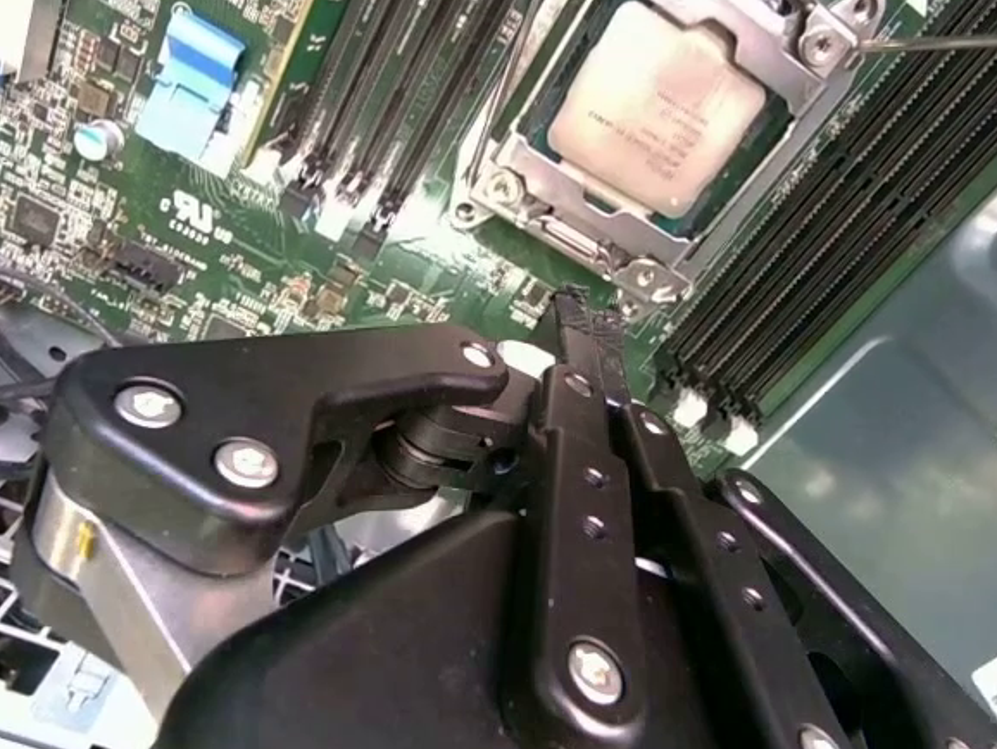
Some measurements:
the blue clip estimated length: 3 cm
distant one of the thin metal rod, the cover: the cover
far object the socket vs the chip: the socket
